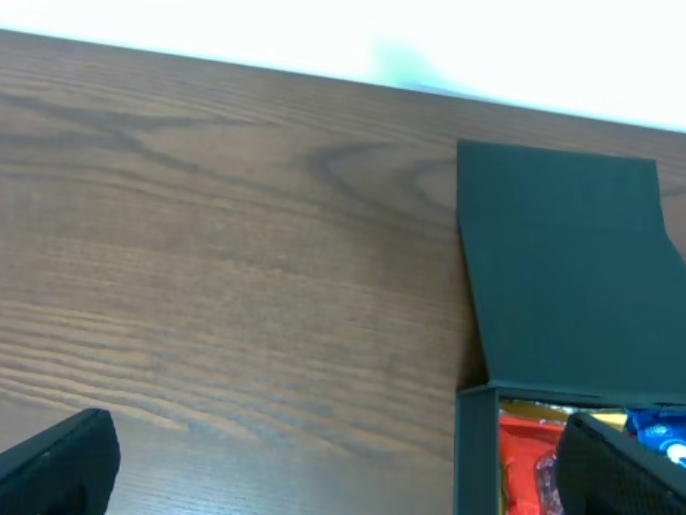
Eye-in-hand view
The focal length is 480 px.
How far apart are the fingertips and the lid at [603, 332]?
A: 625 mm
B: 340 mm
B
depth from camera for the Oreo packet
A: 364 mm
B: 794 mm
A
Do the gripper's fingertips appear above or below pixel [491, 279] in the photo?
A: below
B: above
A
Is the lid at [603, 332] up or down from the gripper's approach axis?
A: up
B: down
B
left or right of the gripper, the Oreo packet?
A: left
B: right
B
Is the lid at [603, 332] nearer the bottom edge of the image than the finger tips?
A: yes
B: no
B
